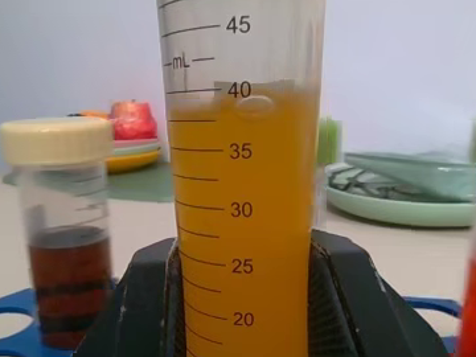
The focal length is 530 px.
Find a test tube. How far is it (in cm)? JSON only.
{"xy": [57, 155], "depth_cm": 15.5}
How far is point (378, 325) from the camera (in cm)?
6.8
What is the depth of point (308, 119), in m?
0.082
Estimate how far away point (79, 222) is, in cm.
16.7
